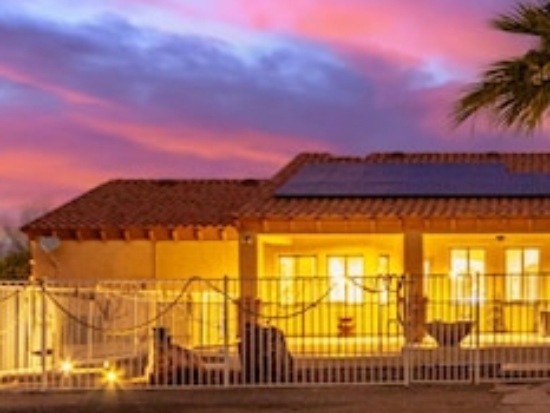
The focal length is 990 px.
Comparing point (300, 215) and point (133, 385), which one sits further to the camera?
point (300, 215)

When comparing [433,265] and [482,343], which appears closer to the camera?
[482,343]

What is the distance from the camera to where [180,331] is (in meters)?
21.2

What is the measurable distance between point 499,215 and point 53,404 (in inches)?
454

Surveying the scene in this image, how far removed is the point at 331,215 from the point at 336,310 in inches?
97.5

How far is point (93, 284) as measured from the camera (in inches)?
616

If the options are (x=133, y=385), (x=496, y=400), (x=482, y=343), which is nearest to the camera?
(x=496, y=400)

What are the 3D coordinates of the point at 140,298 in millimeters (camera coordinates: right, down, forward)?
(-2310, 1638, 18079)

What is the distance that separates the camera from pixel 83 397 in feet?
44.8

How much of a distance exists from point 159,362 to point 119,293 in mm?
2938

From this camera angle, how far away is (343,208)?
2243 cm

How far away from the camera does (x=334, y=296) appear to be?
2437cm

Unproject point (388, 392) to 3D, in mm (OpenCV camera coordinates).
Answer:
(1524, 2532, 13278)

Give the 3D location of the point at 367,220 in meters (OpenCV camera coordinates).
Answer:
(2.04, 0.31, 21.96)

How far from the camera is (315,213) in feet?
72.5

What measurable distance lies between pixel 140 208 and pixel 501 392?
15.2 m

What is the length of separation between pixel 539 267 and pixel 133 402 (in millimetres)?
13361

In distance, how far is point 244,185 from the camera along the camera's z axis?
28.5m

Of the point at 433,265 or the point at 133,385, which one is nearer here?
the point at 133,385

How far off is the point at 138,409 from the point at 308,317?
10519 millimetres

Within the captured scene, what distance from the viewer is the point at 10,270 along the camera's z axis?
3768 cm

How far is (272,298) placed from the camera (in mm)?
22406

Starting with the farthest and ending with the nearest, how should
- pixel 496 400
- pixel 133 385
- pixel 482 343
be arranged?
1. pixel 482 343
2. pixel 133 385
3. pixel 496 400
